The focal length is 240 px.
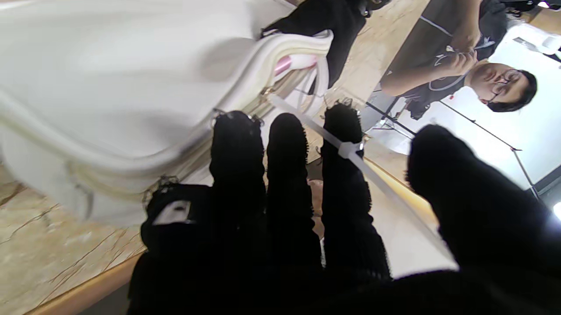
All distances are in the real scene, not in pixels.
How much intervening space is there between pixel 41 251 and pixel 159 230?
338 millimetres

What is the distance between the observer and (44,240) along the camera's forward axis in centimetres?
27.6

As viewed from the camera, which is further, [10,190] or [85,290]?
[85,290]

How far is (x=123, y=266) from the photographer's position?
415 mm

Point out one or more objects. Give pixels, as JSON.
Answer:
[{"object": "white strap", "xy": [350, 151]}, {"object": "person", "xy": [472, 65]}]

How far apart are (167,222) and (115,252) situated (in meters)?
0.408

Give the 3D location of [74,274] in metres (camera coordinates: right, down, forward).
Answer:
(-0.302, 0.173, 0.347)

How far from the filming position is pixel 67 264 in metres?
0.325

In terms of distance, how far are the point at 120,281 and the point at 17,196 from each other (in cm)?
25.2

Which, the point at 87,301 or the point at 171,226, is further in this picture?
the point at 87,301

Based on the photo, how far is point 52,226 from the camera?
0.892ft

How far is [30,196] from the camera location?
23.3 cm

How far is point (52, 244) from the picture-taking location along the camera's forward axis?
286 millimetres

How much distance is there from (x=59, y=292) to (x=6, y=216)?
0.641 ft

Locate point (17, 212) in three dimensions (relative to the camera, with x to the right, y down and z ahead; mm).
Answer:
(-261, 55, 233)

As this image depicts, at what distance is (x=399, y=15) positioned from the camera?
0.629m

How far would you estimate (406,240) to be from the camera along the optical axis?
0.689m

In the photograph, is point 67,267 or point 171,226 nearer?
point 171,226
